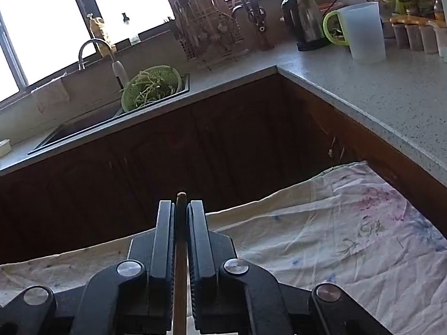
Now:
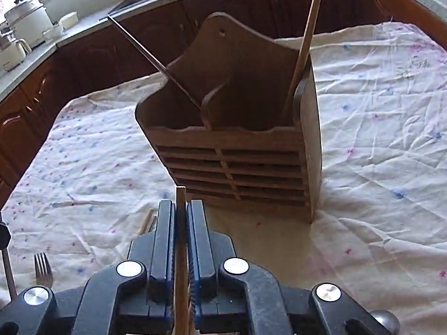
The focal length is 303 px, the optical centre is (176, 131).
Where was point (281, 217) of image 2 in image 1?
out of view
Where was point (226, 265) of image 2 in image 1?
on the gripper
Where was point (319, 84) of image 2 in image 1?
hidden
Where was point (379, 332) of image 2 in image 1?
on the gripper
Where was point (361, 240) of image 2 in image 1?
out of view
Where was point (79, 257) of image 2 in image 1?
out of view
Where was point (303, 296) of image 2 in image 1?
on the gripper
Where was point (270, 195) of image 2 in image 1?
out of view
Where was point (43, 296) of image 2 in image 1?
on the gripper
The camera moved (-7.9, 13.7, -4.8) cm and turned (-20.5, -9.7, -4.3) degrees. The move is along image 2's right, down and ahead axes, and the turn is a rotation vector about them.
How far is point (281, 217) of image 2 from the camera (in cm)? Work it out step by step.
Same point in image 1: out of view, so can't triangulate
Depth by eye ≈ 28.0 cm
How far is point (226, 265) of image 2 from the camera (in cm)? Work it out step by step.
Same point in image 1: it moves with the camera, so can't triangulate
Depth by eye ≈ 8.1 cm
